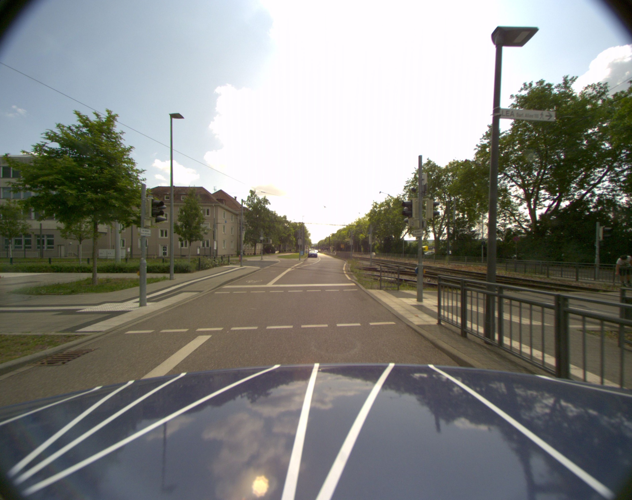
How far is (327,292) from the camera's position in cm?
862

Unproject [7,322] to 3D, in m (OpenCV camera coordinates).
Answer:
(-7.54, 1.71, 5.40)

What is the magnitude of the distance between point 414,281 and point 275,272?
986 centimetres

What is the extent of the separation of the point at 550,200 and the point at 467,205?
19.3 metres

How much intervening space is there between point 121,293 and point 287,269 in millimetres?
10927

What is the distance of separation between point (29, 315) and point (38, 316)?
325 millimetres

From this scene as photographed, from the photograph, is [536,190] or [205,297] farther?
[536,190]

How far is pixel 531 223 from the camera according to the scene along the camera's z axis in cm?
2706

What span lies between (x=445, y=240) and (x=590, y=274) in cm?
3176

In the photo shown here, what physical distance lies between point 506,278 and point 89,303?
16.8 m

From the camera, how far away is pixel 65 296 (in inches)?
328

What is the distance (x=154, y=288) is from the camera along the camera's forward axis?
9.63 m

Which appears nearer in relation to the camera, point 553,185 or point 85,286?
point 85,286

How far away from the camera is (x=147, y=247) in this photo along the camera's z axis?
41.3 metres

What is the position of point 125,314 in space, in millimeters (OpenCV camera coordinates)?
(-5266, 1686, 6084)

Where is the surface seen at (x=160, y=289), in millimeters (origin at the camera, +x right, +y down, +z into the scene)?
(-6779, 1589, 9575)

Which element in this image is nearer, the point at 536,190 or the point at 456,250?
the point at 536,190

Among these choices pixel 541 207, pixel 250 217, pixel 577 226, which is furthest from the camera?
pixel 250 217

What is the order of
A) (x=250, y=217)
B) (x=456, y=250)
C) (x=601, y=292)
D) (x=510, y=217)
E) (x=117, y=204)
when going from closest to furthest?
(x=601, y=292) → (x=117, y=204) → (x=510, y=217) → (x=456, y=250) → (x=250, y=217)

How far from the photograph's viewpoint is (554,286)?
27.9 ft

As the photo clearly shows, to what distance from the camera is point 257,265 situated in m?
22.7

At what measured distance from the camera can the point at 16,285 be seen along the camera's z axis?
10118 millimetres

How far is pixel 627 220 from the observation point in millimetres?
18383
